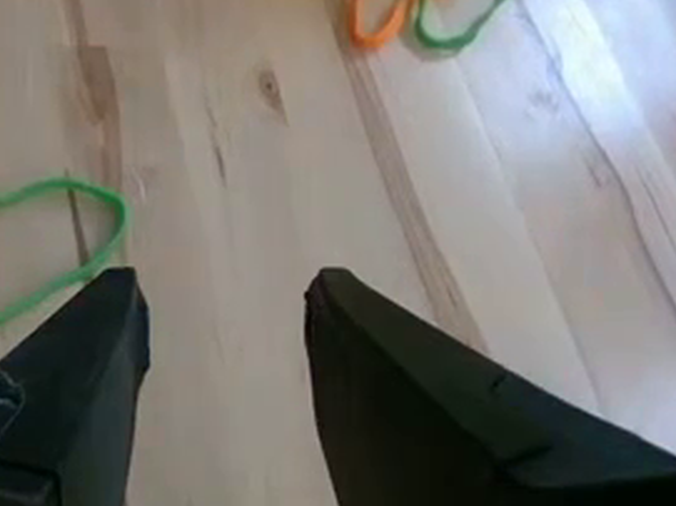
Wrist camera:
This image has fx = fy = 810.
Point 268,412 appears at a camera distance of 0.259 m.
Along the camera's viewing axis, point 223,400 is 0.254 m out.
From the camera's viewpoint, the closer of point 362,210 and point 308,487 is point 308,487.
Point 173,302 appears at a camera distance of 0.258 m.
